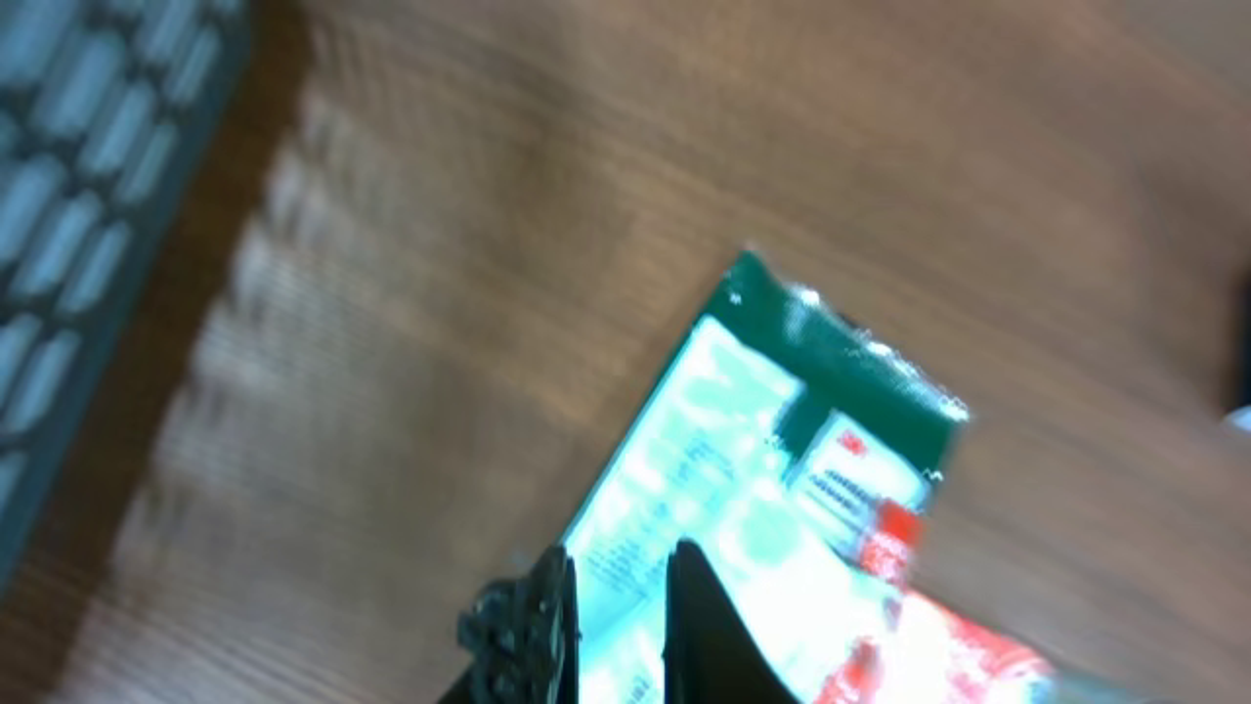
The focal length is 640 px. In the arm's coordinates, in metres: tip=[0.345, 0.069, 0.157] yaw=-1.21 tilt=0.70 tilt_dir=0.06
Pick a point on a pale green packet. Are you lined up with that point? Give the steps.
Pale green packet: pixel (788, 401)
Going straight down, the gripper lands at: (525, 519)
Error right in the picture ~ 0.110 m
Error up in the picture ~ 0.050 m
Picture right, in the arm's axes = (cos(yaw), sin(yaw)) = (cos(-1.21), sin(-1.21)) = (0.353, -0.936)
Picture up, in the arm's axes = (-sin(yaw), cos(yaw)) = (0.936, 0.353)
Move = error right * picture right + error up * picture up = 0.110 * (0.353, -0.936) + 0.050 * (0.936, 0.353) = (0.086, -0.085) m
Target = tip + move = (0.345, 0.069) + (0.086, -0.085) = (0.431, -0.016) m
Distance to move = sqrt(0.086**2 + (-0.085)**2) = 0.121 m
Lined up (within 0.02 m)? 0.121 >= 0.02, so no
